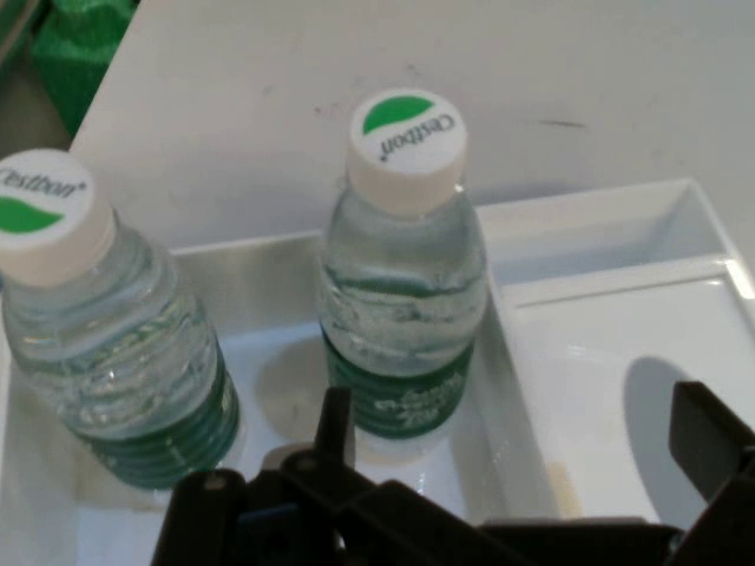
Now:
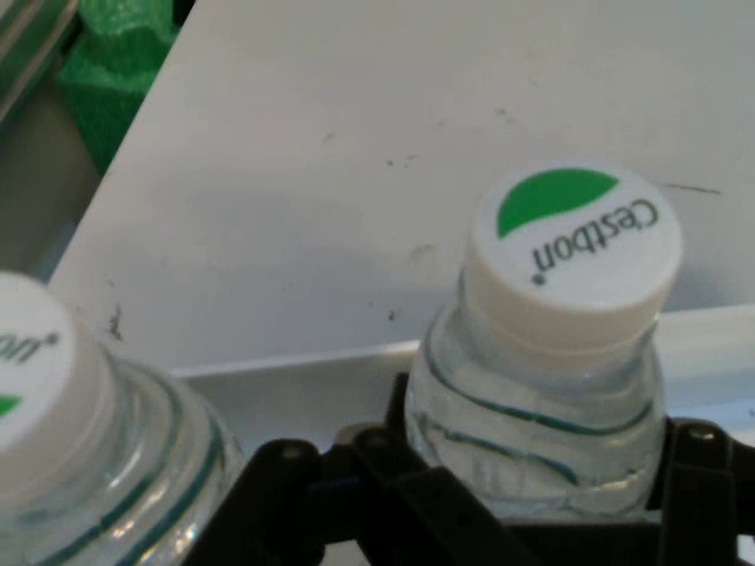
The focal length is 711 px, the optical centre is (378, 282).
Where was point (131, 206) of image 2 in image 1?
[106, 156]
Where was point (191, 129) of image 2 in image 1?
[152, 90]
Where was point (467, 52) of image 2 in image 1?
[383, 17]
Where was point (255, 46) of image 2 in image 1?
[203, 18]
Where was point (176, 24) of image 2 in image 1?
[134, 2]
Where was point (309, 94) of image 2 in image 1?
[251, 58]
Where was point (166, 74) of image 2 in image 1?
[128, 45]
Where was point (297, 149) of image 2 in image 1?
[242, 104]
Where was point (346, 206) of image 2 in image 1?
[283, 149]
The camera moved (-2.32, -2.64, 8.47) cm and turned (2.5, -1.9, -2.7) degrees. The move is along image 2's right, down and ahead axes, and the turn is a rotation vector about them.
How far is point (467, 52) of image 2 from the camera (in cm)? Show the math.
In image 1: (383, 17)
Lens distortion: small
Without the rotation = (383, 17) rotated by (-2.5, 1.9, 2.7) degrees = (418, 53)
Disparity in x = 418 - 467 = -49 px
Pixels from centre = 418 - 378 = 40 px
Depth = (focal length * move right - pixels from centre * move ahead) / disparity = (711 * (-2.32) - 40 * 8.47) / (-49) = (-1649.52 - 338.8) / (-49) = -1988.32 / (-49) = 40.6 cm
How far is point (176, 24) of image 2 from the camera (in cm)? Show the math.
In image 1: (134, 2)
Lens distortion: small
Without the rotation = (134, 2) rotated by (-2.5, 1.9, 2.7) degrees = (176, 30)
Disparity in y = 30 - 24 = 6 px, too small to triangulate
Depth: about 50.8 cm
